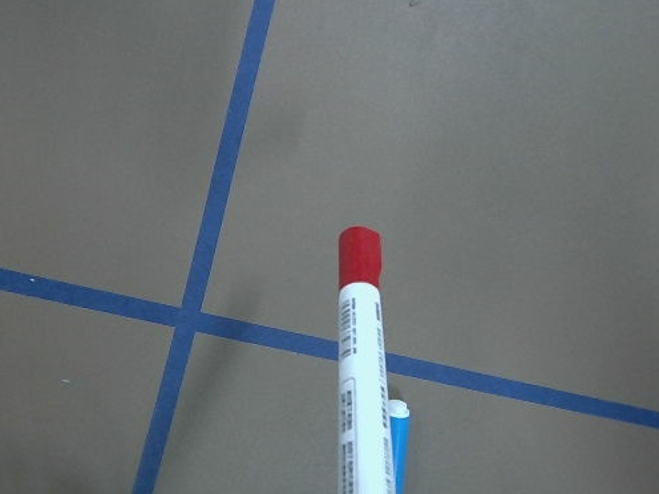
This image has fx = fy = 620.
How much farther from the viewer is pixel (400, 56) than pixel (359, 437) (millimeters)?
148 mm
How much farther from the viewer is pixel (250, 392) than pixel (348, 262) (millimeters)?
93 mm
What is the true 3D distance from pixel (219, 81) to pixel (250, 392) (millimeters)?
158 mm
How far are pixel (359, 437) and pixel (138, 48) from each other (millimeters)?
216 mm
Compute the depth of pixel (156, 51) in camera coordinates. [millimeters]
295 mm
